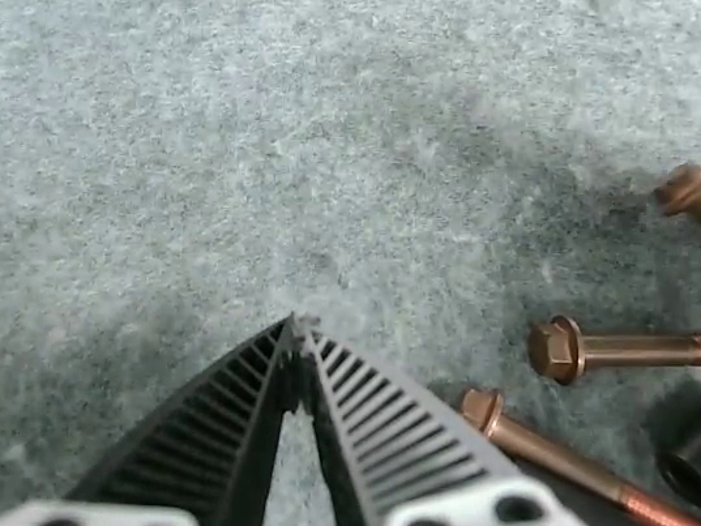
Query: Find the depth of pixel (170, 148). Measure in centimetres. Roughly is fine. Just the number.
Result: 21
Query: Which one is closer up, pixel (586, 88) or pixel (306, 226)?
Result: pixel (306, 226)
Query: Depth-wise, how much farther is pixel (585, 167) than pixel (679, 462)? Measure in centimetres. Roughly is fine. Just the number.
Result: 5
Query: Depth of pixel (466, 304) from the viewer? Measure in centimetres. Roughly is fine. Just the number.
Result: 19
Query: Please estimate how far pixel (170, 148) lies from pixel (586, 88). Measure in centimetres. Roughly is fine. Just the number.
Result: 16
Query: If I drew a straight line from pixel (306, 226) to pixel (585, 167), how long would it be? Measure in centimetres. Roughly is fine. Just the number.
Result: 10
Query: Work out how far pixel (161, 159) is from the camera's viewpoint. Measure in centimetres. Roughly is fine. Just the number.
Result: 21
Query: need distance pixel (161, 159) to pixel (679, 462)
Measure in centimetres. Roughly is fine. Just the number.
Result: 18
